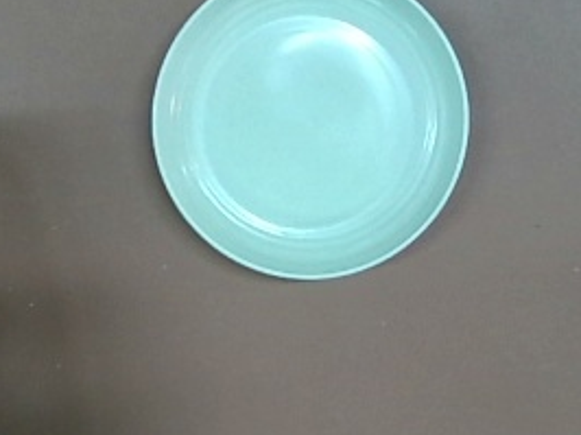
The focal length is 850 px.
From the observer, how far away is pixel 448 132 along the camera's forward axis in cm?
54.2

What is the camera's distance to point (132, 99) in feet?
1.799

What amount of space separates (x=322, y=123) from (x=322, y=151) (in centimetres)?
1.8

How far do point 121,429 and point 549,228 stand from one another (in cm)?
32.0

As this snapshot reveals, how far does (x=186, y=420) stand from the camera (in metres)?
0.579

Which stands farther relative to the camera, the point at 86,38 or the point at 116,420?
the point at 116,420

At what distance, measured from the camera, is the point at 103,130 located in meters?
0.550

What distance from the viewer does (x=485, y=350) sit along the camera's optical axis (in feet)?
1.905

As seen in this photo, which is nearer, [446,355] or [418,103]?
[418,103]

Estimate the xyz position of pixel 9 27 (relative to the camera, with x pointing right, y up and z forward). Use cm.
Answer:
(-18.2, 12.3, 53.9)

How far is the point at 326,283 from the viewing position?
0.570 metres

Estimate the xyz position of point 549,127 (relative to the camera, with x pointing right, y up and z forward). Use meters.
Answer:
(0.170, 0.059, 0.562)

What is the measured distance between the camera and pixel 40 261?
560mm

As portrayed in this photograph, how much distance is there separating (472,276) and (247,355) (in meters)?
0.160

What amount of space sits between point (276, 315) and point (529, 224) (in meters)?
0.180

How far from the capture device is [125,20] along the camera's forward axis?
54.2 cm

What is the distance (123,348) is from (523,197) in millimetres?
286

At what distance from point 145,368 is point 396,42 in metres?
0.272

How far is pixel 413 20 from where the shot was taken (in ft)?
1.734

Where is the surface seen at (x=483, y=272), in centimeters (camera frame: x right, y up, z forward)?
(12.9, -3.7, 57.3)
